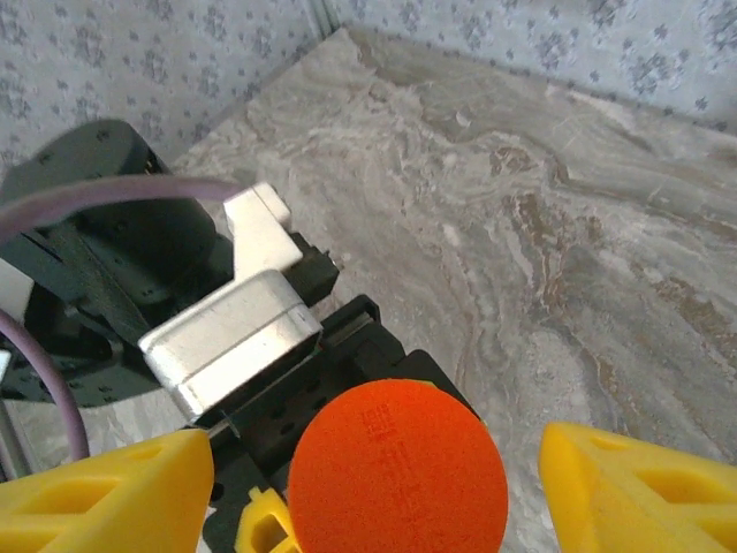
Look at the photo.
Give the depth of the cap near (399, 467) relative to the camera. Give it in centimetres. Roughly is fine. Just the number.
10
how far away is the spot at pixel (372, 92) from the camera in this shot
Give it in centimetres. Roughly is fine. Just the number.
65
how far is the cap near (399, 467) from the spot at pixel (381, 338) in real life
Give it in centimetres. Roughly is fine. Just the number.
8
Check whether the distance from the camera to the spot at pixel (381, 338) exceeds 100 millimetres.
yes
